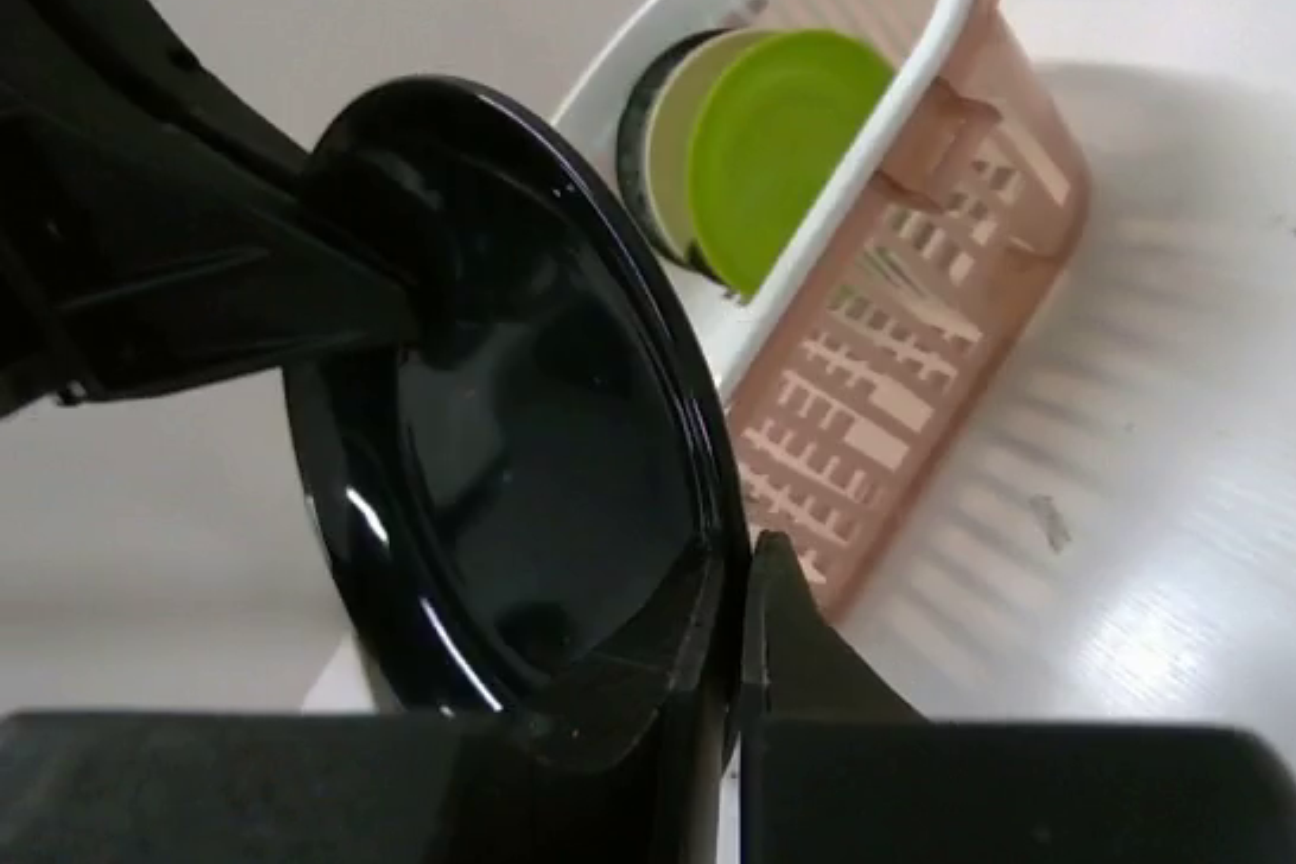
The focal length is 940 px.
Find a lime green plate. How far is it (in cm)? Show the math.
Location: (777, 122)
Endpoints: (697, 248), (833, 33)
Apparent size = √((833 - 697)² + (248 - 33)²) = 254 px
Real size ≈ 13.4 cm
Depth = focal length · real size / apparent size = 940 · 13.4 / 254 = 49.6 cm
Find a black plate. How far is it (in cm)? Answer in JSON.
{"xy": [518, 473], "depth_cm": 19.1}
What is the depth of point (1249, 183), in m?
0.428
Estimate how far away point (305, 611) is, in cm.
84.2
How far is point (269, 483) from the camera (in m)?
0.785
